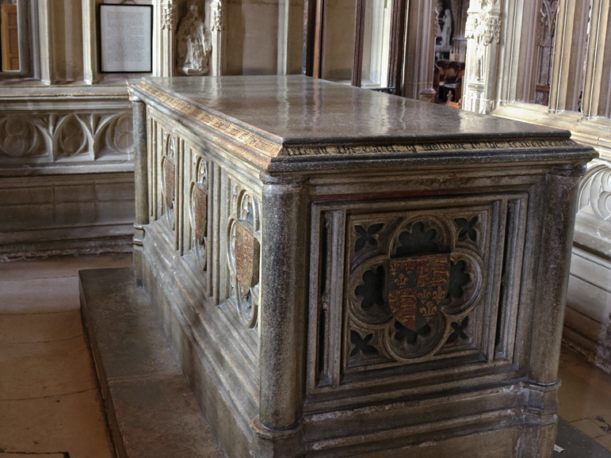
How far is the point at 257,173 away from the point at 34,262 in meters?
4.32

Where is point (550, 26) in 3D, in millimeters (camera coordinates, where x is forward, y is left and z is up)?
(12145, -3750, 3101)

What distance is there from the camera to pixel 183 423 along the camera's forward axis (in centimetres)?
314

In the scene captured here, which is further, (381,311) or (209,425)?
(209,425)

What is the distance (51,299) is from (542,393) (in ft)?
11.8

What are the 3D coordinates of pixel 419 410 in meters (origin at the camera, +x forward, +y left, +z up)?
(2.57, -0.37, -0.58)

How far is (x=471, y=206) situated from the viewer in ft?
8.25

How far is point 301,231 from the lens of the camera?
226 cm

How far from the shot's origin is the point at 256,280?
258cm

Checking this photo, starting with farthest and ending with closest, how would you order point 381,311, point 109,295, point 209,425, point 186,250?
point 109,295 > point 186,250 > point 209,425 > point 381,311

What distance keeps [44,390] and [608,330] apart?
122 inches

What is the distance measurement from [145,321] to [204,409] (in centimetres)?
111

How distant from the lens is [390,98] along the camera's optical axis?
359cm

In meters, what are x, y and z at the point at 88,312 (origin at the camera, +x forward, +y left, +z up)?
(4.39, 1.19, -0.46)

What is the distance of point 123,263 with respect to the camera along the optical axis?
6171mm

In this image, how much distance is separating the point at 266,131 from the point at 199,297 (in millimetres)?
1262

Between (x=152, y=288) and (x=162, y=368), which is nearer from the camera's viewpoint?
(x=162, y=368)

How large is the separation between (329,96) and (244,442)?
5.49 feet

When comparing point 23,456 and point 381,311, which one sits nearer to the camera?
point 381,311

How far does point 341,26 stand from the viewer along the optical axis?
23.1 feet

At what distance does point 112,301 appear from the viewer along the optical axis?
4.47 m

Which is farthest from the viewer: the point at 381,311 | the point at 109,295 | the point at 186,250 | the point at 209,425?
the point at 109,295

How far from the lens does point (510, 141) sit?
2418 mm
